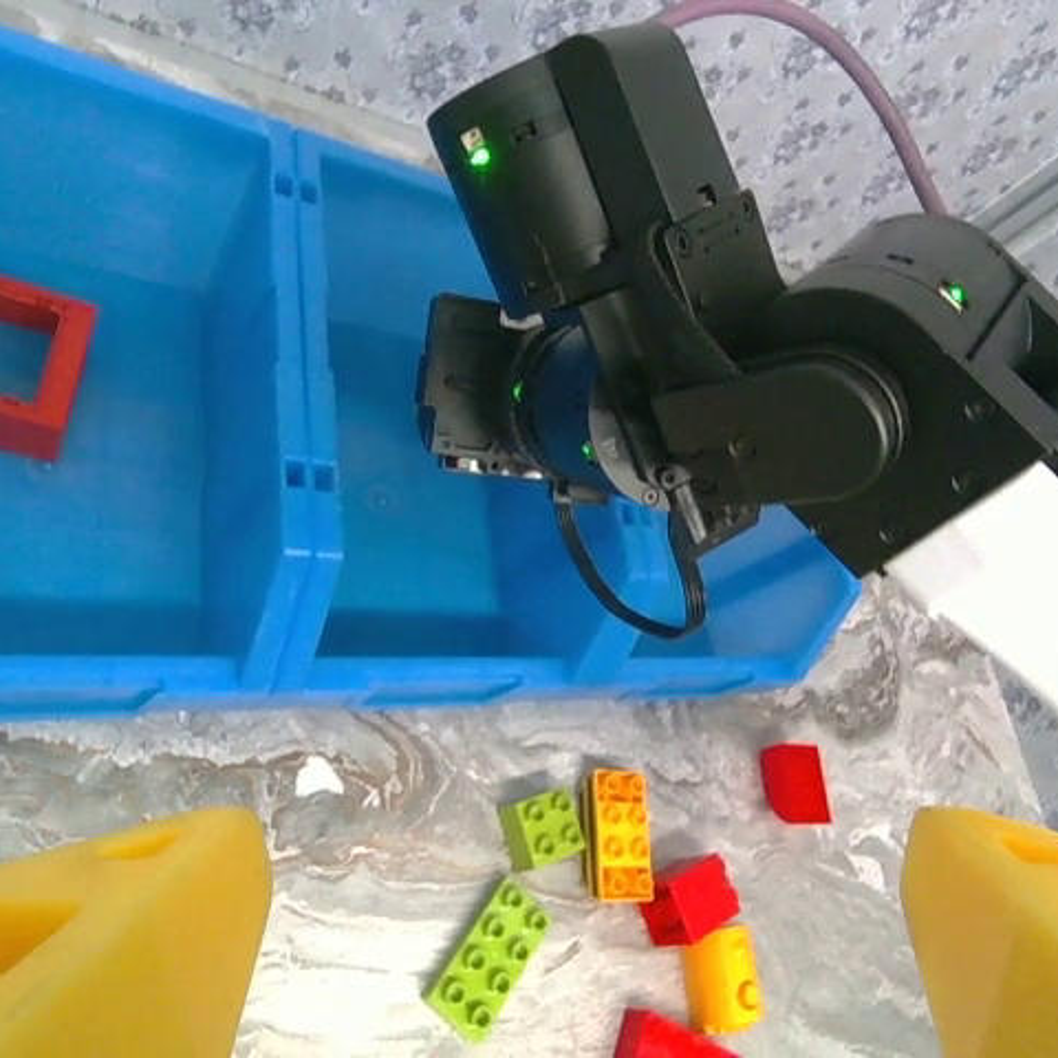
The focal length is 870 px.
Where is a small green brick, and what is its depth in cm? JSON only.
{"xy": [490, 957], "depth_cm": 38.5}
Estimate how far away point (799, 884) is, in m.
0.514
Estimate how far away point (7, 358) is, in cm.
36.8
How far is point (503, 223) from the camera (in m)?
0.229
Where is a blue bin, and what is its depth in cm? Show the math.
Position in the image: (113, 574)
Endpoints: (94, 62), (94, 713)
Size in pixels = 713 - 62 = 651 px
True size ≈ 24.7 cm
Depth = focal length · true size / size in pixels = 870 · 24.7 / 651 = 33.0 cm
